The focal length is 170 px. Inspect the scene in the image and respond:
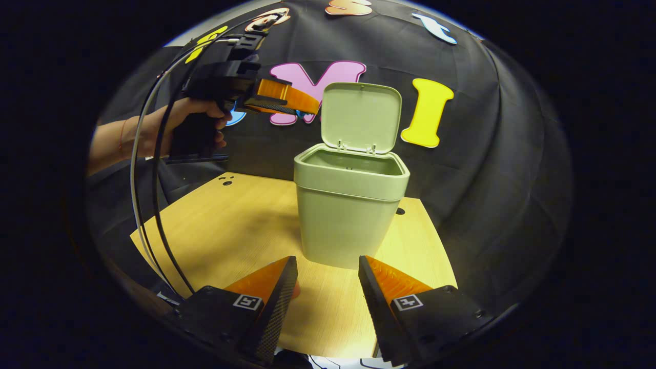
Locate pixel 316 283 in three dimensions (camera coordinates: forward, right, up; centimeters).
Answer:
(32.2, -2.7, -24.2)

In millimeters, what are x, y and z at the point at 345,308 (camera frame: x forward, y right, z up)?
(259, 36, -283)

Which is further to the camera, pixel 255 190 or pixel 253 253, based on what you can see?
pixel 255 190

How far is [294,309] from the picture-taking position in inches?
9.88

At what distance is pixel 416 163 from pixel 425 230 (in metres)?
0.292

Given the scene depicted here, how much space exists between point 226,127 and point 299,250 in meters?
0.682

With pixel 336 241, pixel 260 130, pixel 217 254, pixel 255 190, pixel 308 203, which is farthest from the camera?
pixel 255 190

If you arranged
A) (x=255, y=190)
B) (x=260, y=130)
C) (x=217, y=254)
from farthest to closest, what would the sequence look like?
(x=255, y=190)
(x=260, y=130)
(x=217, y=254)

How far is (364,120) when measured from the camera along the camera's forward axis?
34.9 centimetres

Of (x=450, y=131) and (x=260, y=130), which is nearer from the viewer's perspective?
(x=450, y=131)

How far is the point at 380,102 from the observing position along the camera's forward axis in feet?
1.028

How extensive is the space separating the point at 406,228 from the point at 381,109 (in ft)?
1.431

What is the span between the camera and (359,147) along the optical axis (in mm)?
390

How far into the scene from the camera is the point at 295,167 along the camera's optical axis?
0.260m

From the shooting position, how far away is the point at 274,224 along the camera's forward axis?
0.504 meters

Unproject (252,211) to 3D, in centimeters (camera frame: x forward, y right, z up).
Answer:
(55.2, -27.7, -8.9)

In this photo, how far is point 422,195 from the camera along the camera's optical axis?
0.656 metres

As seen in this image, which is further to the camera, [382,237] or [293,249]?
[293,249]

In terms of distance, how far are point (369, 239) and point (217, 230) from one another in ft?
1.531

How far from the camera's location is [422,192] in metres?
0.648

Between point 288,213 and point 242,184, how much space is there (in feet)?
1.152

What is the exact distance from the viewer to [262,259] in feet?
1.212

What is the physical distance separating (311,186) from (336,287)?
0.873ft
